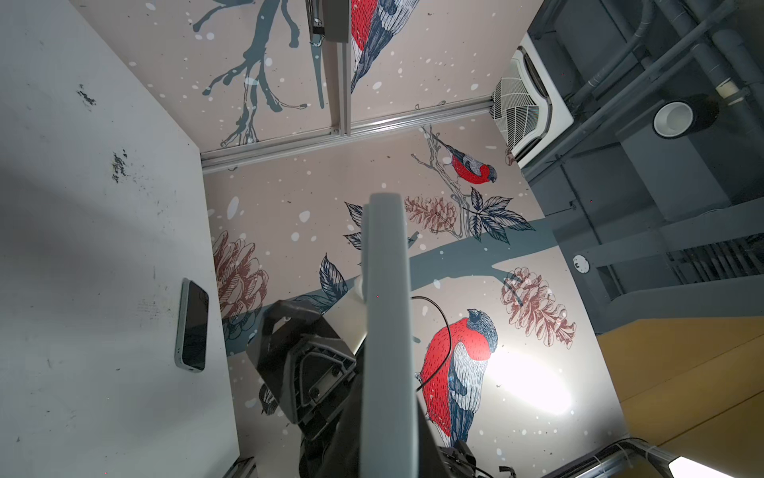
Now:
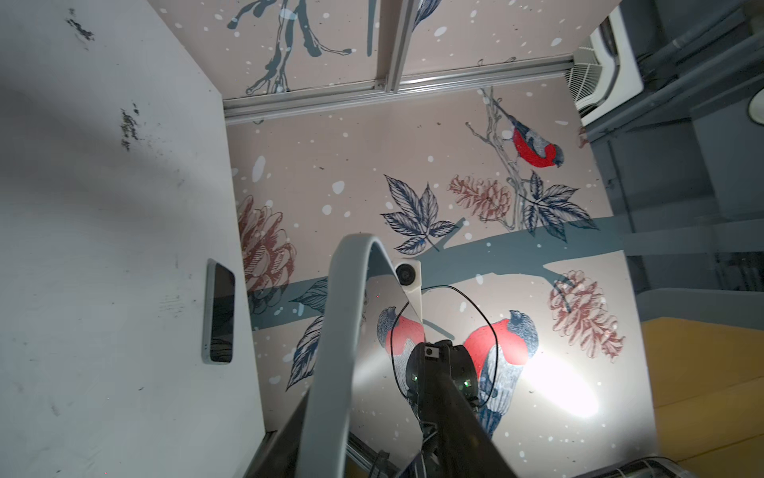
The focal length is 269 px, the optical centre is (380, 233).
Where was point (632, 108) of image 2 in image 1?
[570, 137]
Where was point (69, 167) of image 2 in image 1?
[72, 189]
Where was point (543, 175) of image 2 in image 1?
[481, 189]
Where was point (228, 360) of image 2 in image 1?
[201, 368]
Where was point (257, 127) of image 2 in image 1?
[231, 173]
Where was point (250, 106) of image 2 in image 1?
[225, 156]
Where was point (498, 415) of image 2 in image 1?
[470, 413]
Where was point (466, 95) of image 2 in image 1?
[410, 133]
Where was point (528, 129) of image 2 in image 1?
[464, 155]
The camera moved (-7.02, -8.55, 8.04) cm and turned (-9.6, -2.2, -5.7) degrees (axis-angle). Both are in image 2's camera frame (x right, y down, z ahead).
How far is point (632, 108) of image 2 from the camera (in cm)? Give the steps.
In image 1: (570, 137)
Lens distortion: small, but non-square pixels can throw off triangulation
Depth by eye: about 171.5 cm
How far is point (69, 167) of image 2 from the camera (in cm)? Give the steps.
In image 1: (72, 189)
Lens distortion: small
Without the rotation = (72, 189) rotated by (9.6, 2.2, 5.7) degrees = (88, 113)
Shift in y = 113 - 167 = -54 px
Pixels from centre = 113 - 233 = -120 px
Depth = (focal length * move down - pixels from centre * move ahead) / shift = (269 * (-8.55) - (-120) * 8.04) / (-54) = (-2299.95 - (-964.8)) / (-54) = -1335.15 / (-54) = 24.7 cm
